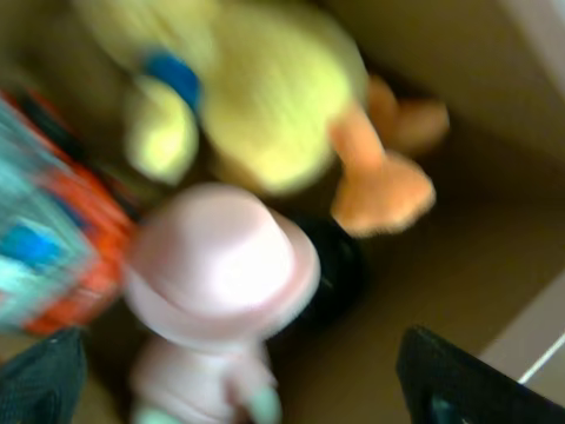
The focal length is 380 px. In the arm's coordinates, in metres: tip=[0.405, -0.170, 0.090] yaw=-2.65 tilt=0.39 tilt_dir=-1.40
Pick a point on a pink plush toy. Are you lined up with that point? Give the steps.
Pink plush toy: pixel (223, 265)
Where the gripper would land: (229, 307)
Offset right in the picture ≈ -0.001 m
Offset up in the picture ≈ 0.014 m
Picture right, in the arm's axes = (cos(yaw), sin(yaw)) = (cos(-2.65), sin(-2.65)) = (-0.882, -0.472)
Picture up, in the arm's axes = (-sin(yaw), cos(yaw)) = (0.472, -0.882)
Move = offset right × picture right + offset up × picture up = -0.001 × (-0.882, -0.472) + 0.014 × (0.472, -0.882) = (0.007, -0.012) m
Target = tip + move = (0.405, -0.170) + (0.007, -0.012) = (0.412, -0.182) m
Length of the move = √(0.007² + (-0.012)²) = 0.014 m
Lined up (within 0.02 m)? 0.014 < 0.02, so yes
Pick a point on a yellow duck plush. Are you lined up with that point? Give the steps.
Yellow duck plush: pixel (270, 54)
Where the gripper would land: (229, 307)
Offset right in the picture ≈ 0.015 m
Offset up in the picture ≈ 0.085 m
Picture right, in the arm's axes = (cos(yaw), sin(yaw)) = (cos(-2.65), sin(-2.65)) = (-0.882, -0.472)
Picture up, in the arm's axes = (-sin(yaw), cos(yaw)) = (0.472, -0.882)
Move = offset right × picture right + offset up × picture up = 0.015 × (-0.882, -0.472) + 0.085 × (0.472, -0.882) = (0.027, -0.082) m
Target = tip + move = (0.405, -0.170) + (0.027, -0.082) = (0.432, -0.252) m
Length of the move = √(0.027² + (-0.082)²) = 0.086 m
Lined up (within 0.02 m)? 0.086 ≥ 0.02, so no
